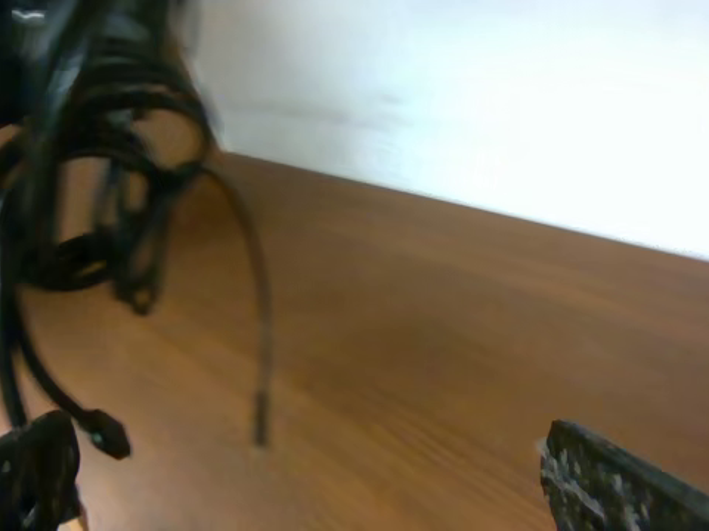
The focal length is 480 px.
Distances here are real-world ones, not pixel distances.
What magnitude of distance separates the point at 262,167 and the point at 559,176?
59.3cm

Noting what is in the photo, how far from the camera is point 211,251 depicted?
82.1 centimetres

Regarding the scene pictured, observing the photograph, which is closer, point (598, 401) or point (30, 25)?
point (30, 25)

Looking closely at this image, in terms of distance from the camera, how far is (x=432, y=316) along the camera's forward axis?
2.044 ft

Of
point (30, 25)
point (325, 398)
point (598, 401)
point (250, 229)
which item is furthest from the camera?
point (250, 229)

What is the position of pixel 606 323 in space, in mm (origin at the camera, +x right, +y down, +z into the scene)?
(286, 67, 571)

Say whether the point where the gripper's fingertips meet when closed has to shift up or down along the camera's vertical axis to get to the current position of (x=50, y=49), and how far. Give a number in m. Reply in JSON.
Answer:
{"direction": "up", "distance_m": 0.124}

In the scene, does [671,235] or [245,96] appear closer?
[671,235]

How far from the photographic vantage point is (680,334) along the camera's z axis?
1.790 feet

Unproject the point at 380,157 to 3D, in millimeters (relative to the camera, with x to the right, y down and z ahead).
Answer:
(45, -197, 880)

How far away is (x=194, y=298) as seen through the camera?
28.94 inches

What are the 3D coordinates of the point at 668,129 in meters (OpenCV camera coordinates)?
(0.359, -0.157, 0.579)

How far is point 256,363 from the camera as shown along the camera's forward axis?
614 mm

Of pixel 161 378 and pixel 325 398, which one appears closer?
pixel 325 398

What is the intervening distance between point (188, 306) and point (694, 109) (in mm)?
691

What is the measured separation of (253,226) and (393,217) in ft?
0.83

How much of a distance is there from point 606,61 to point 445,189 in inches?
12.37

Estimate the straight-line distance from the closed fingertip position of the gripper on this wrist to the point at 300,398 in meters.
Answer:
0.49

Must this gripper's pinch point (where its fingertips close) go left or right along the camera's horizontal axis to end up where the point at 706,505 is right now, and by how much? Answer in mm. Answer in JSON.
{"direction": "right", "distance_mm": 53}

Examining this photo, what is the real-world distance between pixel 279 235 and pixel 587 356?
49.8 cm

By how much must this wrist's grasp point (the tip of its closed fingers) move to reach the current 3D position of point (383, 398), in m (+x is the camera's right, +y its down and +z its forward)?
(0.039, 0.116, 0.449)

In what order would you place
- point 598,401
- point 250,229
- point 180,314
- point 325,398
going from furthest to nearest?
point 250,229, point 180,314, point 325,398, point 598,401

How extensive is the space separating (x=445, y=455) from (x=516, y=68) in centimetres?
48.4

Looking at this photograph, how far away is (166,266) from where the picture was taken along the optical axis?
0.81 meters

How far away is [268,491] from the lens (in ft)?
1.58

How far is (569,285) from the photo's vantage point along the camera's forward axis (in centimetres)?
62.3

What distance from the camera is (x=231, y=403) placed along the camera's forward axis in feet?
1.88
